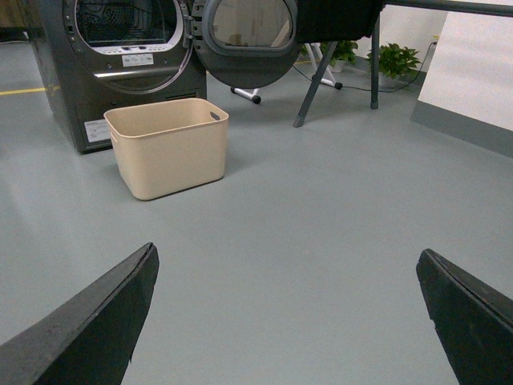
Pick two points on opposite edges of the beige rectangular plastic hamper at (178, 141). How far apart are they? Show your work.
True span: about 37.1 cm
Endpoints: (116, 158), (227, 128)
Apparent span = sqrt((227 - 116)^2 + (158 - 128)^2) = 115 px
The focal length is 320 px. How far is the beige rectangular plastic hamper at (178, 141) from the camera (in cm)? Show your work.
Depth = focal length * true span / apparent span = 320 * 37.1 / 115 = 103.2 cm
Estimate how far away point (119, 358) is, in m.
0.080
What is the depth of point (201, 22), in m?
1.245
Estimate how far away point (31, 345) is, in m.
0.060
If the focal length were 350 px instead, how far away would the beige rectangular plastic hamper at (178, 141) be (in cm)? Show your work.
Depth = focal length * true span / apparent span = 350 * 37.1 / 115 = 112.9 cm
